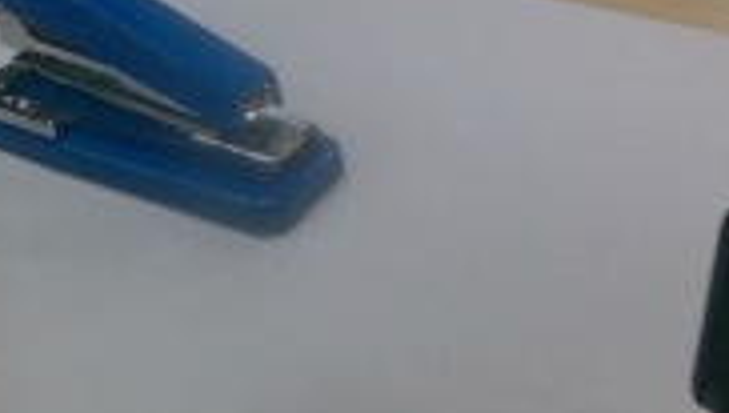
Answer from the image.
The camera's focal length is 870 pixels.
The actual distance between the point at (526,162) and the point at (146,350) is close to 14.5 cm.
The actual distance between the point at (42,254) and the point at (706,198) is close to 20.3 cm.
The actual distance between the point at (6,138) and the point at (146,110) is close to 5.5 cm.
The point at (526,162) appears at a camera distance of 30.0 cm.
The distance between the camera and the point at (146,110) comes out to 27.6 cm.
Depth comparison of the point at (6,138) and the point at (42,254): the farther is the point at (6,138).
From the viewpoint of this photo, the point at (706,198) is 28.8 cm away.
